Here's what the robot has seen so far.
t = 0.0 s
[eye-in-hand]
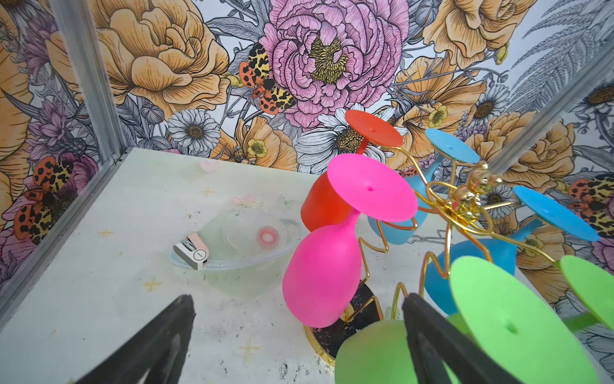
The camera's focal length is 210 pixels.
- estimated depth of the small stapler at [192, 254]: 38.0 cm
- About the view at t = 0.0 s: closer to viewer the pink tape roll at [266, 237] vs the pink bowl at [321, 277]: the pink bowl
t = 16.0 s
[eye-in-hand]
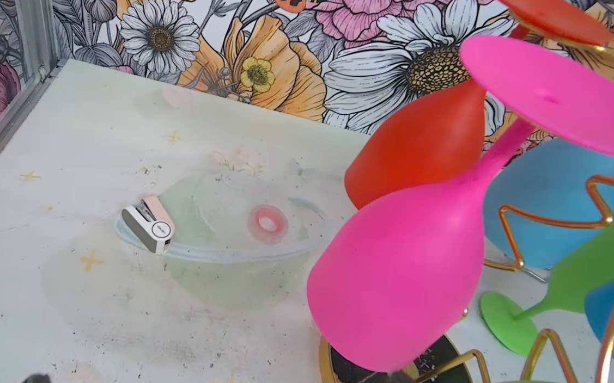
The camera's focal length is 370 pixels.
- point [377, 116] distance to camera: 69.5 cm
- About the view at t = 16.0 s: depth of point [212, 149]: 52.0 cm
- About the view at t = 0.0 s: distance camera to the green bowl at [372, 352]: 18.3 cm
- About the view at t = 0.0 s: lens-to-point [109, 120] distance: 50.1 cm
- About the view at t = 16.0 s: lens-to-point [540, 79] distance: 17.5 cm
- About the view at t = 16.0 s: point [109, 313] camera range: 32.6 cm
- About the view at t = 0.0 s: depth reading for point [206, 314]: 34.7 cm
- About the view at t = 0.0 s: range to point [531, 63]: 57.2 cm
